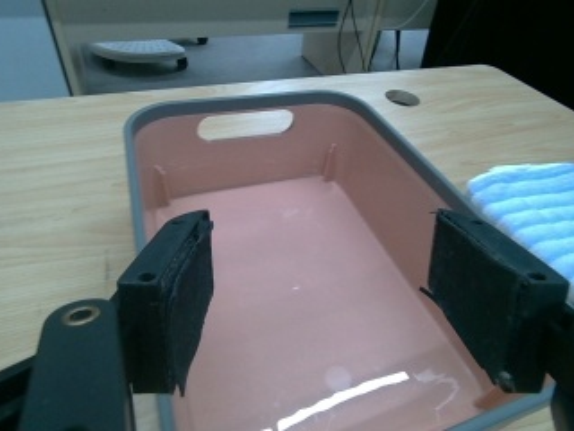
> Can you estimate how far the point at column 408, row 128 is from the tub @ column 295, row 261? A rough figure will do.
27 centimeters
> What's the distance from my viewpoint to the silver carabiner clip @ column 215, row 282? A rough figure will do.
not in this picture
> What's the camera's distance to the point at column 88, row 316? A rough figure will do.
6 centimeters
